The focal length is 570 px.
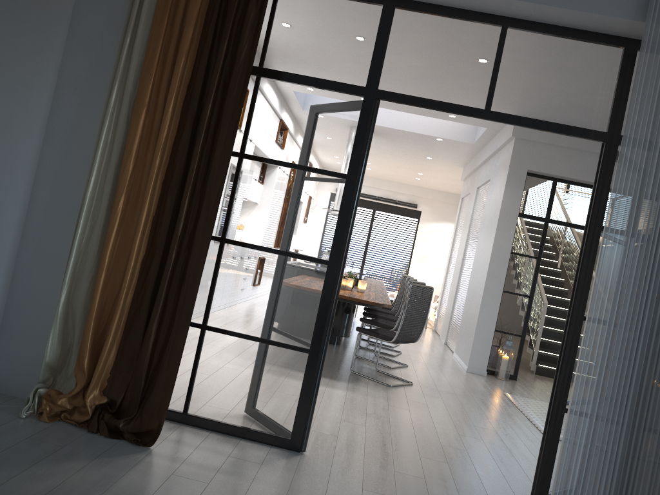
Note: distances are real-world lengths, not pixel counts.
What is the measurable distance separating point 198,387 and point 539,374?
640cm

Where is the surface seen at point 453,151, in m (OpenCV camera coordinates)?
(2.22, -1.46, 10.28)

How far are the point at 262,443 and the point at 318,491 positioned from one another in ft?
1.92

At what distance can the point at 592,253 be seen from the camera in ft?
10.5

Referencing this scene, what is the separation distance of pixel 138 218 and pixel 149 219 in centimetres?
7

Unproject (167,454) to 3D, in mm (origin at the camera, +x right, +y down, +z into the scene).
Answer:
(-817, 1117, 2880)

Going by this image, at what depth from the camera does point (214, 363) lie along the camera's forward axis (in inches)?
132

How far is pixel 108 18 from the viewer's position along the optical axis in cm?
326

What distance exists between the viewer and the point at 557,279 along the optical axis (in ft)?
35.0

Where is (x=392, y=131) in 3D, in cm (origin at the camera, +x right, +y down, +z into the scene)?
(107, -172, 977)

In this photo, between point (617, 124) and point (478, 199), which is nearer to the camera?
point (617, 124)

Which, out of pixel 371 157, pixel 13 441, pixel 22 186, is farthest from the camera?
pixel 371 157

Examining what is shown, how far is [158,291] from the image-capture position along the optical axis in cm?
300

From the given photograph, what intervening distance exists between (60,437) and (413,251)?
13.5m

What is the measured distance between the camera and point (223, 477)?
2.75 meters

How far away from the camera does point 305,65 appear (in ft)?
11.1

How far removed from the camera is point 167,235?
3.07 meters

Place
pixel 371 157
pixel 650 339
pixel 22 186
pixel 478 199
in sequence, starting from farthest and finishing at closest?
pixel 371 157 > pixel 478 199 > pixel 22 186 > pixel 650 339

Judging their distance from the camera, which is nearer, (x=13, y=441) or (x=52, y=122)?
(x=13, y=441)

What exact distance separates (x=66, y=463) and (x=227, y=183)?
166 centimetres

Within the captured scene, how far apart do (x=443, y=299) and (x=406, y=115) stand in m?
3.79

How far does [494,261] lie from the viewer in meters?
7.34
